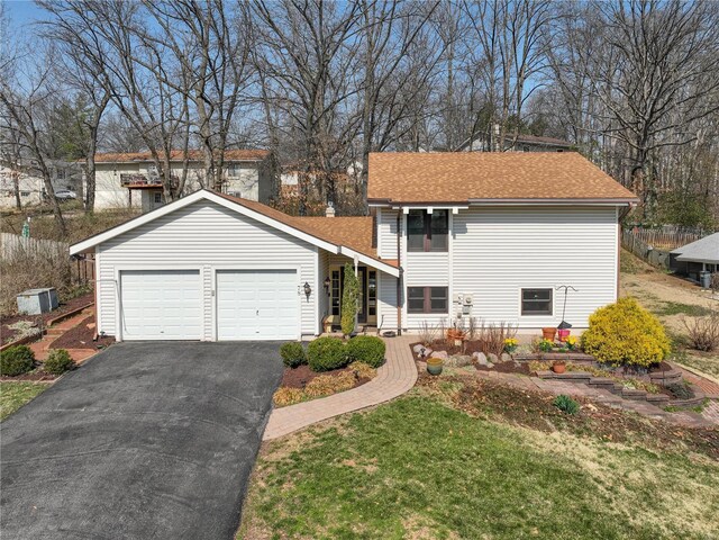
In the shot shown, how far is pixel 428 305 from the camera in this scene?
15555 millimetres

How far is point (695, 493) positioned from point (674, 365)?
287 inches

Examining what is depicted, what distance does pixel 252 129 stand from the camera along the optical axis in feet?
100

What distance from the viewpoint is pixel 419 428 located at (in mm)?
8453

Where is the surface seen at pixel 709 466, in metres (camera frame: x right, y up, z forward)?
(6.45, -3.62, 7.96)

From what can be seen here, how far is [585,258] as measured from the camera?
50.6 ft

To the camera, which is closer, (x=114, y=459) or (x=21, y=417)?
(x=114, y=459)

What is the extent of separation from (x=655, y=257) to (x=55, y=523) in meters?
33.0

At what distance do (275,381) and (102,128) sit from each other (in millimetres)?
44792

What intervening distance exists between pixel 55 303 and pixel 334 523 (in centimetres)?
1628

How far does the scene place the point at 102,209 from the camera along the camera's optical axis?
38.0 meters

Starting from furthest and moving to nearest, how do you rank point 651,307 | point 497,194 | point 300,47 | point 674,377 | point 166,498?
point 300,47, point 651,307, point 497,194, point 674,377, point 166,498

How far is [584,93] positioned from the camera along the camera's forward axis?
3838cm

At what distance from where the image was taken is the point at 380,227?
15.6m

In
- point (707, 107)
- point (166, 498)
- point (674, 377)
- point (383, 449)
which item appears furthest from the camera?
point (707, 107)

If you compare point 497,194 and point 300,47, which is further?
point 300,47

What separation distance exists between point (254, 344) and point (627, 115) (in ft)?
130

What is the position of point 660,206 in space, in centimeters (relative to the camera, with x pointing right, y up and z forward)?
(2397, 506, 3444)

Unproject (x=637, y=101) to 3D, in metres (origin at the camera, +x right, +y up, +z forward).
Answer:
(22.84, 13.80, 35.47)

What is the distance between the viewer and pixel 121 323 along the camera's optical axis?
44.8 ft

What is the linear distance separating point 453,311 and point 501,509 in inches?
376

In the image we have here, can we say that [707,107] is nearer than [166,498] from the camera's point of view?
No

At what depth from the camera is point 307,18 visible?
89.4 ft
